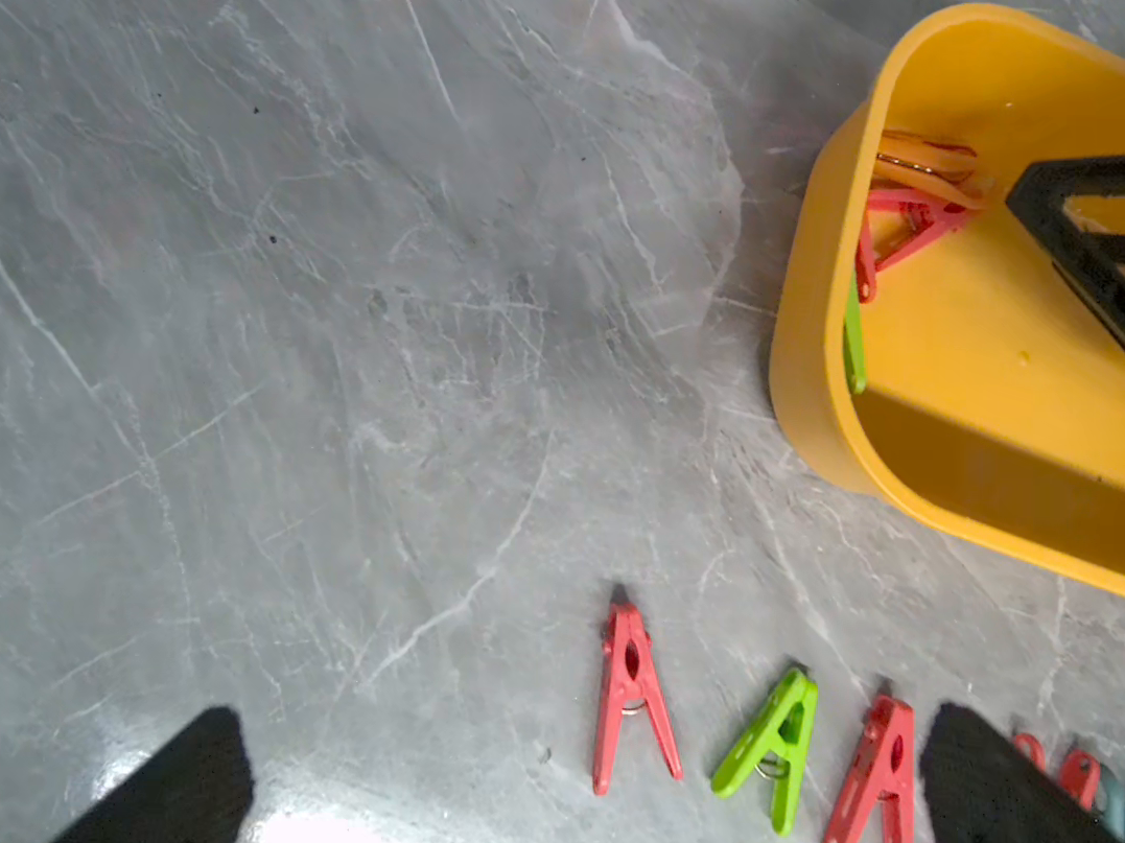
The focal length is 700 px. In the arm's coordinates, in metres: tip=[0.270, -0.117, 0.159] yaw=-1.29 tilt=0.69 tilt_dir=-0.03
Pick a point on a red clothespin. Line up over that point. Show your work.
Red clothespin: pixel (628, 649)
Where the gripper would land: (493, 588)
Gap right in the picture ≈ 0.046 m
Gap up in the picture ≈ -0.020 m
Picture right, in the arm's axes = (cos(yaw), sin(yaw)) = (cos(-1.29), sin(-1.29)) = (0.277, -0.961)
Picture up, in the arm's axes = (-sin(yaw), cos(yaw)) = (0.961, 0.277)
Move = gap right × picture right + gap up × picture up = 0.046 × (0.277, -0.961) + (-0.020) × (0.961, 0.277) = (-0.006, -0.050) m
Goal = tip + move = (0.270, -0.117) + (-0.006, -0.050) = (0.264, -0.167) m
Distance to move = √((-0.006)² + (-0.050)²) = 0.050 m
Already lined up (within 0.02 m)? 0.050 ≥ 0.02, so no
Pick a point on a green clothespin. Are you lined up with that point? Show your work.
Green clothespin: pixel (781, 731)
Where the gripper would land: (493, 588)
Gap right in the picture ≈ 0.105 m
Gap up in the picture ≈ -0.050 m
Picture right, in the arm's axes = (cos(yaw), sin(yaw)) = (cos(-1.29), sin(-1.29)) = (0.277, -0.961)
Picture up, in the arm's axes = (-sin(yaw), cos(yaw)) = (0.961, 0.277)
Move = gap right × picture right + gap up × picture up = 0.105 × (0.277, -0.961) + (-0.050) × (0.961, 0.277) = (-0.019, -0.115) m
Goal = tip + move = (0.270, -0.117) + (-0.019, -0.115) = (0.251, -0.232) m
Distance to move = √((-0.019)² + (-0.115)²) = 0.117 m
Lined up (within 0.02 m)? 0.117 ≥ 0.02, so no
